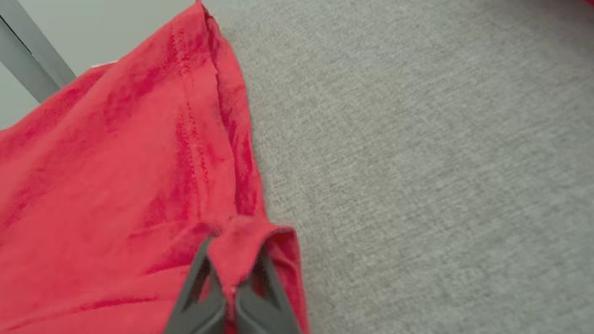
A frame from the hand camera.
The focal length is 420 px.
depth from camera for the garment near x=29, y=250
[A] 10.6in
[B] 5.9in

B

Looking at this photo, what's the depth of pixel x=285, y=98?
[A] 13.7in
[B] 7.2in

B

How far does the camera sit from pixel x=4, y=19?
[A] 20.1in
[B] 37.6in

A

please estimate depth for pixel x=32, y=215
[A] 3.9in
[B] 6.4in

B

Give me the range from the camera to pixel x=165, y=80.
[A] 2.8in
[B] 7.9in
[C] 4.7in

B

